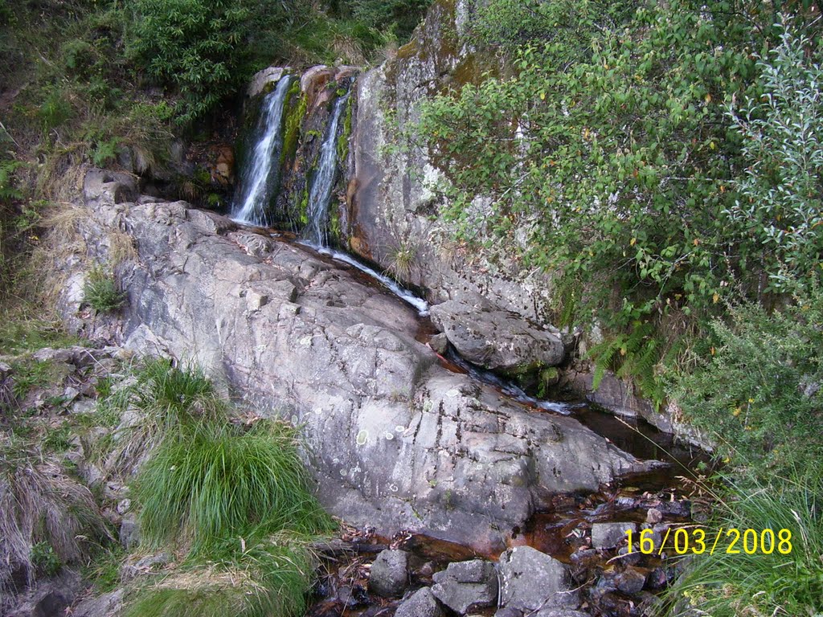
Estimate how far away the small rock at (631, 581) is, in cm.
464.5
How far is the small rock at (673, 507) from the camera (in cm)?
547.3
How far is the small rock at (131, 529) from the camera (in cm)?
578.5
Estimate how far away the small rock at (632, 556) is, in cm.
494.9
